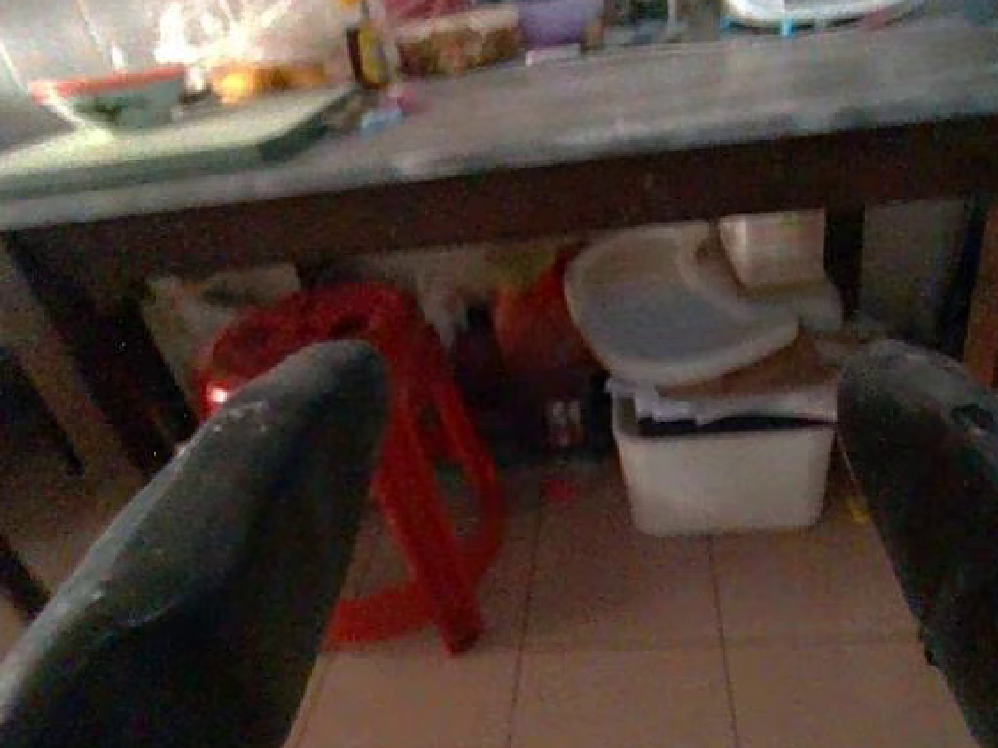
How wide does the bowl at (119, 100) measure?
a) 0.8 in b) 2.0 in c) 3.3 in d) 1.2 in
b)
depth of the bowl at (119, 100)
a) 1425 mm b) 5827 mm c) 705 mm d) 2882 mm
c)
